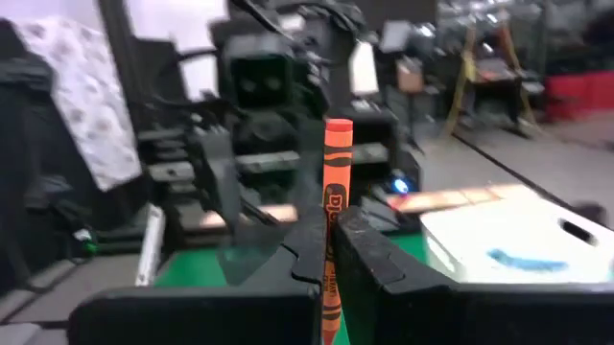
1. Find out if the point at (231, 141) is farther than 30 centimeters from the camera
No.
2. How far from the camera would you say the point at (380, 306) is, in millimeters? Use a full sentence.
From the lens, the point at (380, 306) is about 63 millimeters away.
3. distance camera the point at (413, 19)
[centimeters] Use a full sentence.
Relative to the camera, the point at (413, 19) sits at a depth of 385.4 centimeters.
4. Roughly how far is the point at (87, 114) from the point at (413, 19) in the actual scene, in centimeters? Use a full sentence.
Measured in 3D, the distance from the point at (87, 114) to the point at (413, 19) is 367.5 centimeters.
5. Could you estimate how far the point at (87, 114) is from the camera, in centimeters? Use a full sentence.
Seen from the camera, the point at (87, 114) lies at a depth of 246.0 centimeters.
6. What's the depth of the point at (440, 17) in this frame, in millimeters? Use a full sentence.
The distance between the lens and the point at (440, 17) is 3872 millimeters.
